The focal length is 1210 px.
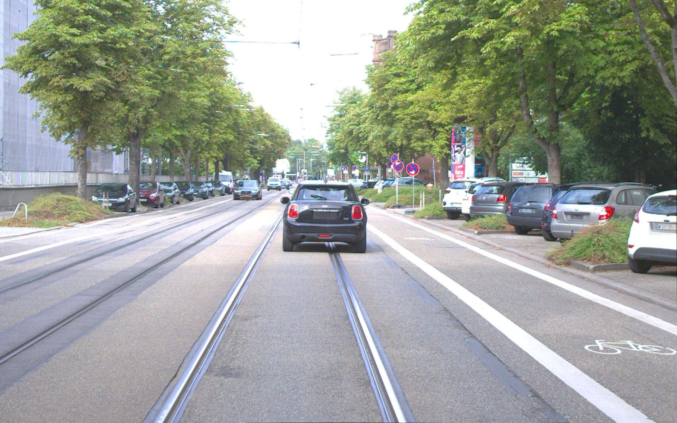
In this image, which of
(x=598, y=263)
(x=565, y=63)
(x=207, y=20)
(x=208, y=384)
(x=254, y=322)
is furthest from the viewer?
(x=207, y=20)

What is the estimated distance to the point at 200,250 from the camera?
923 inches

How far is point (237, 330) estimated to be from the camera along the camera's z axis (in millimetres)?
11736

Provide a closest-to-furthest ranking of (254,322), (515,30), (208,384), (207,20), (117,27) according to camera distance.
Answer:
1. (208,384)
2. (254,322)
3. (515,30)
4. (117,27)
5. (207,20)

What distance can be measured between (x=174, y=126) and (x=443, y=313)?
62.0 m

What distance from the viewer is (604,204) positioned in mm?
26083

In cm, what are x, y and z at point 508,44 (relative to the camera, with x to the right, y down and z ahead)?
(489, -460, 3431)

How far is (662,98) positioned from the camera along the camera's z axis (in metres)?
36.9

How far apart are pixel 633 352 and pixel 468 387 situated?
2748 millimetres

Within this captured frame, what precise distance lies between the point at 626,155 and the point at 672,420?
36980 millimetres

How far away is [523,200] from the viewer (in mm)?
33493

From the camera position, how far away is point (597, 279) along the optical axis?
19.1 meters

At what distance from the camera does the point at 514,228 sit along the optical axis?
113ft

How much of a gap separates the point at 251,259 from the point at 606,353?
37.2 feet

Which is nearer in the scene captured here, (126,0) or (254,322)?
(254,322)

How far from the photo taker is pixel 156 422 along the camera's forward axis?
7.36 meters

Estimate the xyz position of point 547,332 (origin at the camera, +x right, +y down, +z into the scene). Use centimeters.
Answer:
(211, 125, 1210)

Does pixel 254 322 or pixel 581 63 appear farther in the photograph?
pixel 581 63

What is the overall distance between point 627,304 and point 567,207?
38.5 feet

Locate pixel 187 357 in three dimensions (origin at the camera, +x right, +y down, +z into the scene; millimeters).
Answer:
(-1222, 1228, 9893)

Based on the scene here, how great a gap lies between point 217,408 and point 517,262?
15023mm

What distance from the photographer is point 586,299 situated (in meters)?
15.6

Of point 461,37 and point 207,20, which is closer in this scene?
point 461,37
